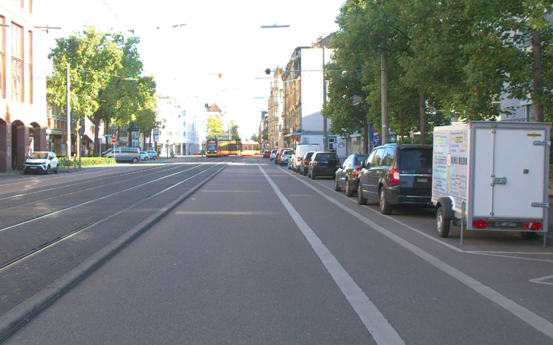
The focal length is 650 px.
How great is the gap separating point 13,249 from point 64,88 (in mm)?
66129

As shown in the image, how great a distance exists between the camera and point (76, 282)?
7102 mm

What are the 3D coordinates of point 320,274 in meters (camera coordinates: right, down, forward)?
(0.54, 1.22, 8.18)

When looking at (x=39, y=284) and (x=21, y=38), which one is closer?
(x=39, y=284)

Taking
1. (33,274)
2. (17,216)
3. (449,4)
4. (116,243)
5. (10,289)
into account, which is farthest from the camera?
(449,4)

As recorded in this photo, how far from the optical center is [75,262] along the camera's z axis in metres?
8.27

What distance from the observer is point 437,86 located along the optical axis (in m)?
29.2

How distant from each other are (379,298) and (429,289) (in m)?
0.77

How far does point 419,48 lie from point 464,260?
62.3 feet

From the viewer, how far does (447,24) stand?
84.4 feet

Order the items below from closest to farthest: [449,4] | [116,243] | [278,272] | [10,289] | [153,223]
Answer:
[10,289], [278,272], [116,243], [153,223], [449,4]

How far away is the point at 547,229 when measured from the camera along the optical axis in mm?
11324

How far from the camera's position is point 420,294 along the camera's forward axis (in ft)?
23.5

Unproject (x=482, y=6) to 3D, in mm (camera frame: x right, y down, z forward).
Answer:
(6595, -5060, 20785)

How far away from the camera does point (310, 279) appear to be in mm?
7826

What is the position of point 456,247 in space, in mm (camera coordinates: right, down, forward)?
(2977, 1179, 10891)

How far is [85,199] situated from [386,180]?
9188mm

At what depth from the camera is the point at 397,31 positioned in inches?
1407

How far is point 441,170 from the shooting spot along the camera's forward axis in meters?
13.2

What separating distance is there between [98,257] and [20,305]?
2582mm

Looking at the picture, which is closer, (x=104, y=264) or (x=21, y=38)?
(x=104, y=264)

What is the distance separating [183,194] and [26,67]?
107 feet
